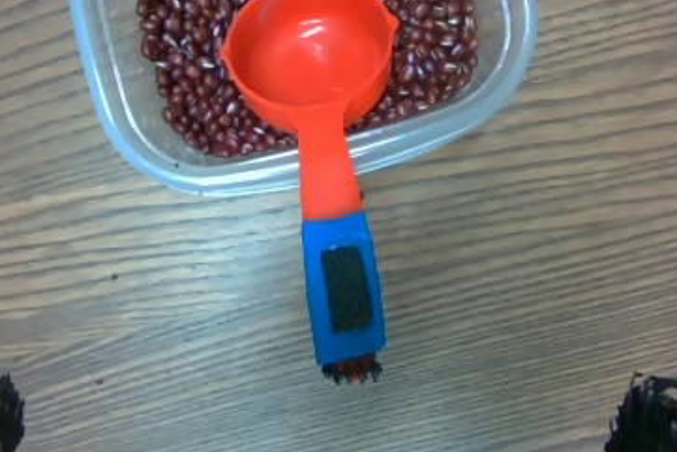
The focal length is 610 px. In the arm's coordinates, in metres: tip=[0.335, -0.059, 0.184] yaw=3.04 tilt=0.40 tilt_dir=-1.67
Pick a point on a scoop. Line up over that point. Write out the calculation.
Scoop: at (310, 42)
Where the gripper would land: (324, 294)
Gap right in the image ~ -0.006 m
Gap up in the image ~ 0.093 m
Image right, in the arm's axes = (cos(yaw), sin(yaw)) = (cos(3.04), sin(3.04)) = (-0.995, 0.101)
Image up, in the arm's axes = (-sin(yaw), cos(yaw)) = (-0.101, -0.995)
Move = gap right * image right + gap up * image up = -0.006 * (-0.995, 0.101) + 0.093 * (-0.101, -0.995) = (-0.003, -0.093) m
Goal = tip + move = (0.335, -0.059) + (-0.003, -0.093) = (0.332, -0.152) m
Distance to move = sqrt((-0.003)**2 + (-0.093)**2) = 0.093 m
Already lined up (within 0.02 m)? 0.093 >= 0.02, so no
